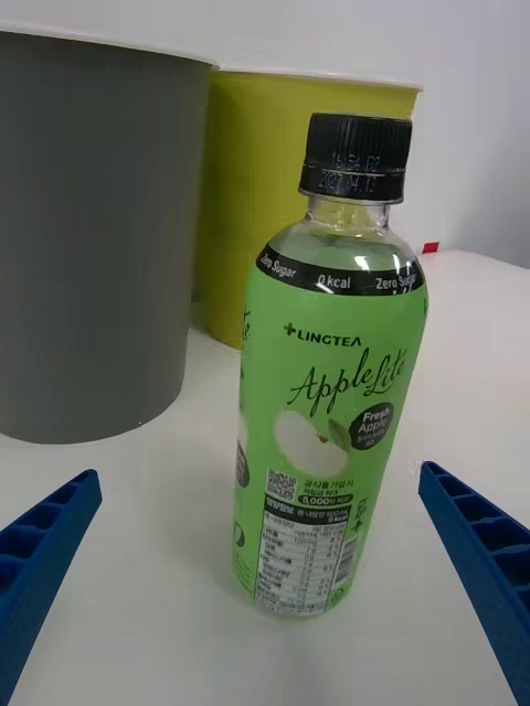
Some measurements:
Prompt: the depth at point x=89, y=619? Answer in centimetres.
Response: Approximately 19.8cm.

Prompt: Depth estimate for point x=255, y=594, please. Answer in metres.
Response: Approximately 0.200m.

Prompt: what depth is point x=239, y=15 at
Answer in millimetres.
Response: Approximately 413mm.

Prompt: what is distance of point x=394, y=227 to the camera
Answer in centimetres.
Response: Approximately 66.8cm.

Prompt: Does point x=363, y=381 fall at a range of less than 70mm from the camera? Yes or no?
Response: No.

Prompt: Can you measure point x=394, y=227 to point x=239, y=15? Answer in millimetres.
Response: Approximately 365mm.

